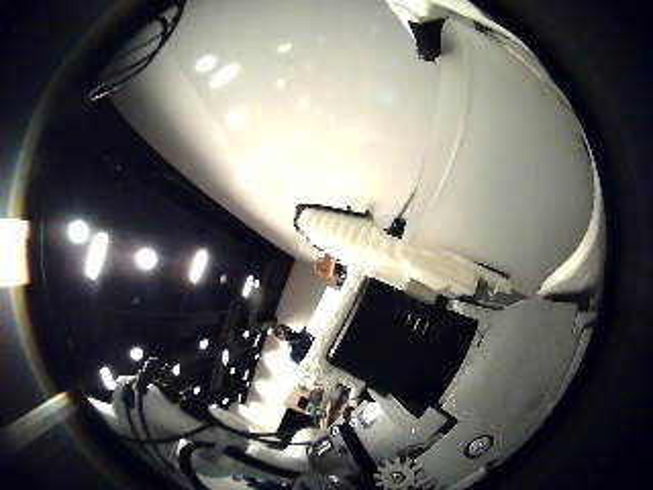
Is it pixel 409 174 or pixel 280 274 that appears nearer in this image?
pixel 409 174

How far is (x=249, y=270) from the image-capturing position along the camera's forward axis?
4093 mm

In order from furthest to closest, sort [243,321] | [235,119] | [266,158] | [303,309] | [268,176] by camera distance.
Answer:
[303,309], [243,321], [268,176], [266,158], [235,119]

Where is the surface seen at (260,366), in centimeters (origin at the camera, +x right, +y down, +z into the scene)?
(-280.7, 547.9, 529.8)

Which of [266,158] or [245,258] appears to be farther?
[245,258]

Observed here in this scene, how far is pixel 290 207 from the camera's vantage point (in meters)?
1.708

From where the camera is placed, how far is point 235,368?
4.237 m

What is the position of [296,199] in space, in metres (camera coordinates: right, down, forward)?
(-0.269, -0.420, 1.487)

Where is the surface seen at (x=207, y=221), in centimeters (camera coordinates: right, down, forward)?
(-232.1, -39.9, 260.5)

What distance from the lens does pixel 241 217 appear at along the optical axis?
299.1cm

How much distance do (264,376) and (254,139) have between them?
26.791 ft

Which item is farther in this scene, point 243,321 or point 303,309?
point 303,309

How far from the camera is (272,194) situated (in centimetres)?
155.8

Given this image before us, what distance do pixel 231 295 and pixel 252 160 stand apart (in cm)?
386.8

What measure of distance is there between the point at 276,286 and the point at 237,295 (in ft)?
6.300

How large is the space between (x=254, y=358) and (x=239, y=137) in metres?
7.537

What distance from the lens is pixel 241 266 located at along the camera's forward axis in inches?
148.90

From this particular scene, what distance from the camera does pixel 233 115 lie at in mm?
678

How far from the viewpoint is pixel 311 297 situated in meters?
5.665

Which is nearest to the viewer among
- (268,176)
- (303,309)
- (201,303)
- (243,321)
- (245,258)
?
(268,176)

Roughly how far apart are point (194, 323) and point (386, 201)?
4.386 meters

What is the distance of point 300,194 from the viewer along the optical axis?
1394mm

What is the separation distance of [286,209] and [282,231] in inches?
44.12
